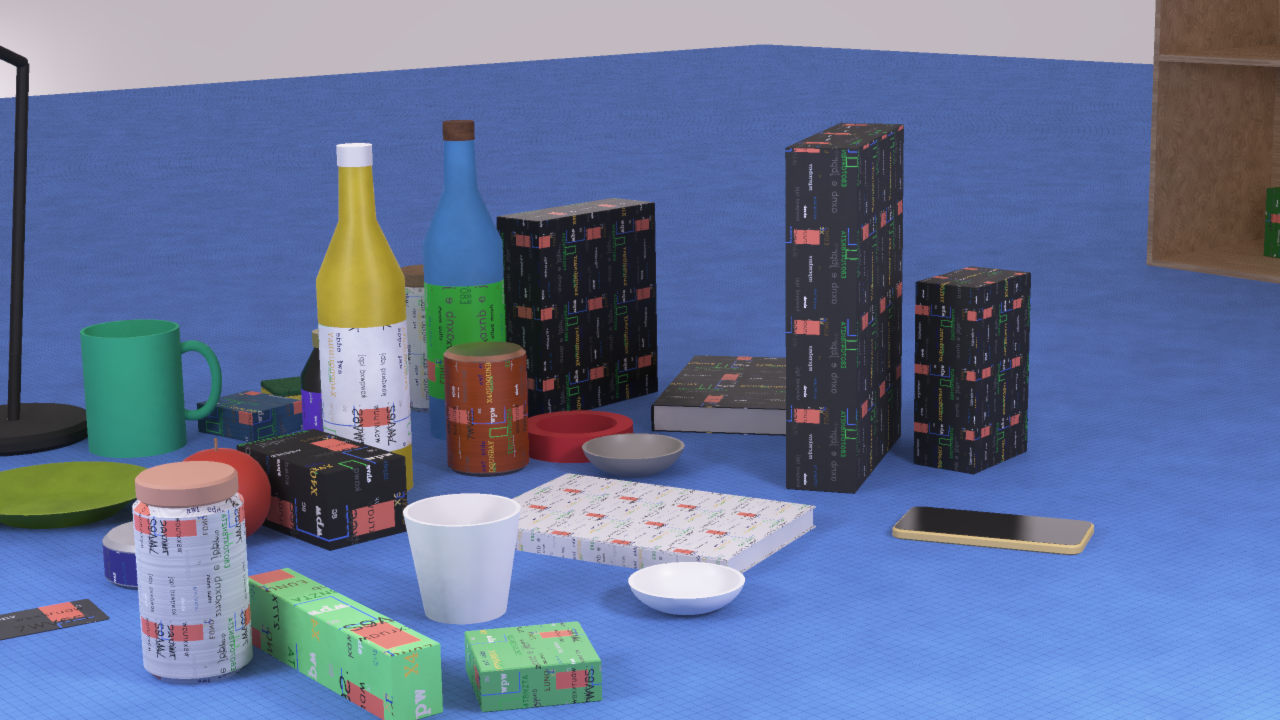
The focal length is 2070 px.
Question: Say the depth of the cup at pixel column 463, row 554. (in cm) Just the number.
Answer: 144

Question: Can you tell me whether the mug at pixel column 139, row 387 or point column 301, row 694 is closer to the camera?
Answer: point column 301, row 694

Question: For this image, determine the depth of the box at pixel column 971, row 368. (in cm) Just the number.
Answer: 180

